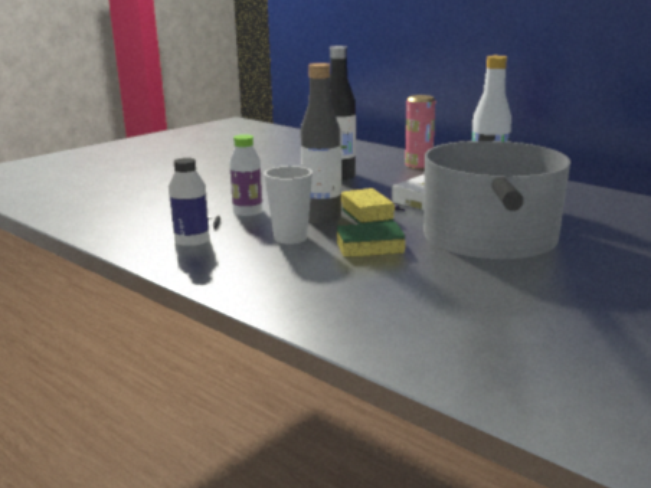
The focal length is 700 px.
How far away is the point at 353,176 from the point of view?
1.309m

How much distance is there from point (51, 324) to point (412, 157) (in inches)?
67.10

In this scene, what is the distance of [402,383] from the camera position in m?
0.656

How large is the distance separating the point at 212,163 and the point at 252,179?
1.133 ft

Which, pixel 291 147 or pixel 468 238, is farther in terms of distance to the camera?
pixel 291 147

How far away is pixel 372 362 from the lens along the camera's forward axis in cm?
69.4

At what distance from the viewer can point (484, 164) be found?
108.5 centimetres

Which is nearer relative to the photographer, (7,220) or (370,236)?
(370,236)

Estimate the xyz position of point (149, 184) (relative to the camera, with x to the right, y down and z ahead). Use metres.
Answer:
(-0.316, -0.106, 1.282)

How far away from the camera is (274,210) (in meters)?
0.985

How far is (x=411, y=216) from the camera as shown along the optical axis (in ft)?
3.615

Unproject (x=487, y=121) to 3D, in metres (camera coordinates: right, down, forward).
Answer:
(0.256, -0.194, 1.110)

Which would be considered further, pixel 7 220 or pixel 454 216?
pixel 7 220

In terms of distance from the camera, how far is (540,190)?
90.6 cm

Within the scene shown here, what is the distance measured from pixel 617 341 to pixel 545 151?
1.280 feet

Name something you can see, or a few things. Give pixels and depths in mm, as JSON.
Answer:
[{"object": "bottle", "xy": [321, 148], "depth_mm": 1035}, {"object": "sponge", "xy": [370, 239], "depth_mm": 944}, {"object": "cup", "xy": [288, 202], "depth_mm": 970}]

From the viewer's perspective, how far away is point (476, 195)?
91.1 cm

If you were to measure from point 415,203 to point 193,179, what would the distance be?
14.34 inches
